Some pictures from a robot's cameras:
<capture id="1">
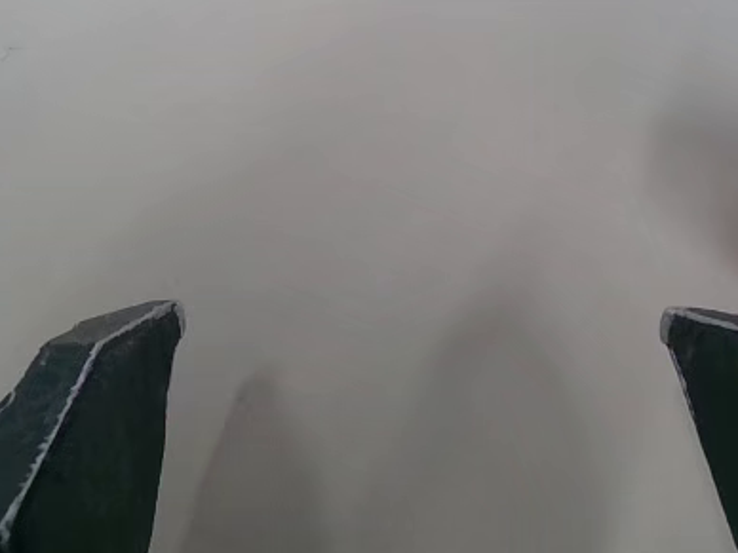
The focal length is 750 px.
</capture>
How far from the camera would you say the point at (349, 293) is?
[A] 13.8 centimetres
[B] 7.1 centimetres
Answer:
A
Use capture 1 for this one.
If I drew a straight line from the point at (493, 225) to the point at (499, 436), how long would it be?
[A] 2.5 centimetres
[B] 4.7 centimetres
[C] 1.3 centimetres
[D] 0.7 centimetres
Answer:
B
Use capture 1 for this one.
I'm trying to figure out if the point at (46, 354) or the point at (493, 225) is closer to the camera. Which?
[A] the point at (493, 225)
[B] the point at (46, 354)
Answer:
B
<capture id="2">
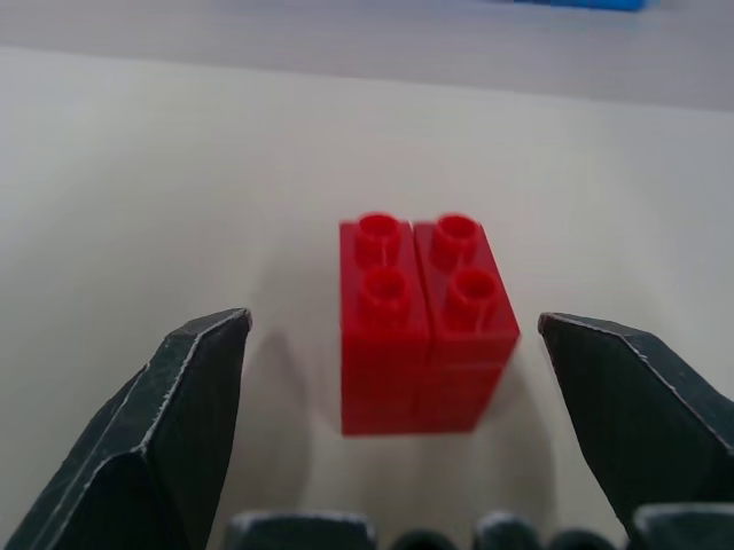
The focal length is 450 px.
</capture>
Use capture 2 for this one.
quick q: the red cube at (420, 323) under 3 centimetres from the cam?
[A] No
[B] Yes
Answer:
A
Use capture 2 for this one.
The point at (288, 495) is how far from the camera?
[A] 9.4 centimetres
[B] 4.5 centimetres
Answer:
A
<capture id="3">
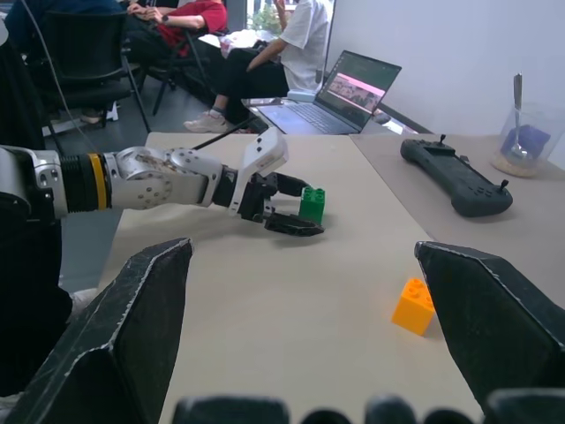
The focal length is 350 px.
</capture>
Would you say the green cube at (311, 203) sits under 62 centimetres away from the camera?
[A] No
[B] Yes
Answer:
B
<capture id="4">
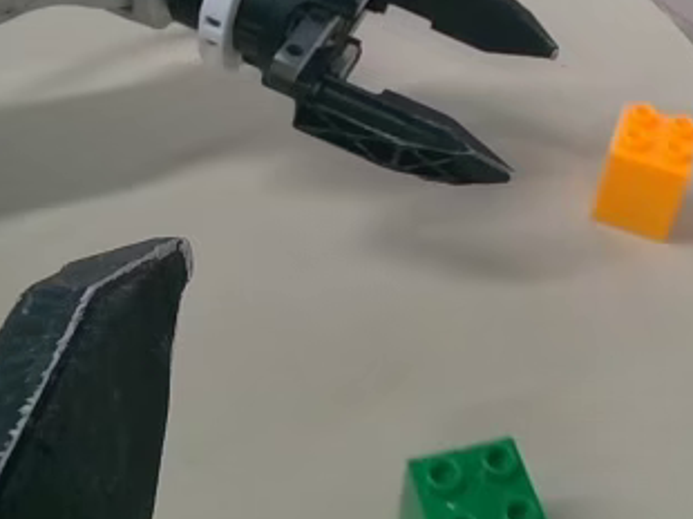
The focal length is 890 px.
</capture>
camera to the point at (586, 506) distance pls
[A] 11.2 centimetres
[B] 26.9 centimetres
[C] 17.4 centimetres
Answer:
B
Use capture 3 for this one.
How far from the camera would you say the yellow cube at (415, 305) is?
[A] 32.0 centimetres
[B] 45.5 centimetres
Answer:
A
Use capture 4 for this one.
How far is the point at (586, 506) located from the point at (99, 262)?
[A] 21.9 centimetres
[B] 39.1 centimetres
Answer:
A
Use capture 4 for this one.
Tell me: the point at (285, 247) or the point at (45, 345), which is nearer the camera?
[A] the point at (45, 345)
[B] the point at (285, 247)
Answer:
A
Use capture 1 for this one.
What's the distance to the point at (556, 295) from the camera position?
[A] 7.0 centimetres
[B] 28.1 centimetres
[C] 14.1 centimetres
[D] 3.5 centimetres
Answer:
C
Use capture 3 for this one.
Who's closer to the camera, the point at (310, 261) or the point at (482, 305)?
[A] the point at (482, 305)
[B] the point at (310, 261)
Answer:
A
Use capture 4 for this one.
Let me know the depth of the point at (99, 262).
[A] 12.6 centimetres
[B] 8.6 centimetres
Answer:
B
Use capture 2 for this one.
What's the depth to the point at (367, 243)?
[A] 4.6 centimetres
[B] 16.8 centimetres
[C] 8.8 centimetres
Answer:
C
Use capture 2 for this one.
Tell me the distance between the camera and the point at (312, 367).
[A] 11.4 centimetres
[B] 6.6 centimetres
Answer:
A
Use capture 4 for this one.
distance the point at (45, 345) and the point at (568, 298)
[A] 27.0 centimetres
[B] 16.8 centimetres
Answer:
A
